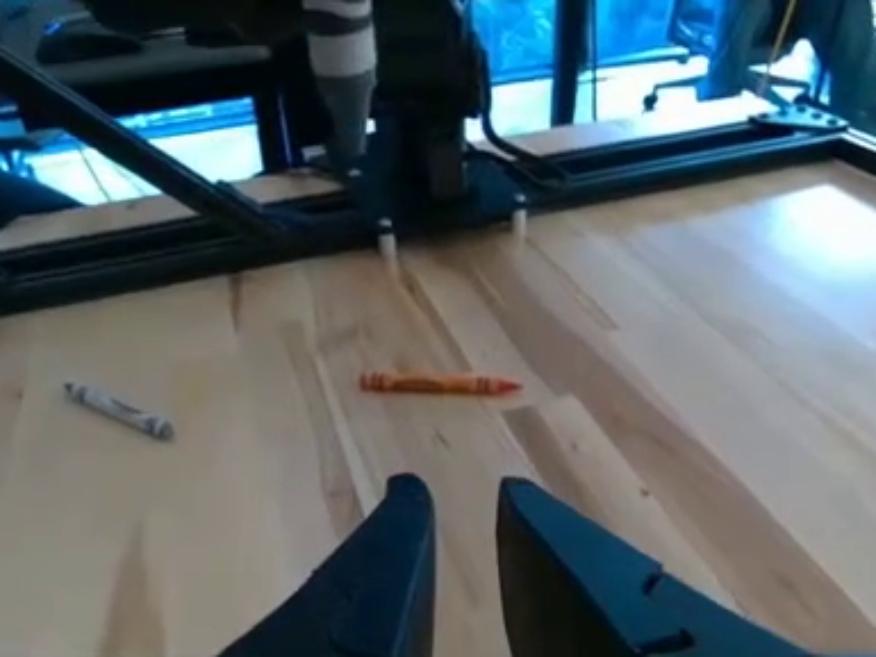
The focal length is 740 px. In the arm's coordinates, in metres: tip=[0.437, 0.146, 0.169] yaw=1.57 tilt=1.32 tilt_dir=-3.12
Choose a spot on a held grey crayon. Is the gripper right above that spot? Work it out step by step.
Held grey crayon: at (340, 28)
Going straight down, the gripper lands: below the image
Error right in the image: about -0.013 m
Error up in the image: about 0.022 m
Image right, in the arm's axes = (cos(yaw), sin(yaw)) = (cos(1.57), sin(1.57)) = (0.001, 1.000)
Image up, in the arm's axes = (-sin(yaw), cos(yaw)) = (-1.000, 0.001)
Move = error right * image right + error up * image up = -0.013 * (0.001, 1.000) + 0.022 * (-1.000, 0.001) = (-0.022, -0.013) m
New position = tip + move = (0.437, 0.146) + (-0.022, -0.013) = (0.415, 0.133) m
Length of the move = sqrt((-0.022)^2 + (-0.013)^2) = 0.026 m
Lined up (within 0.02 m)? 0.026 >= 0.02, so no
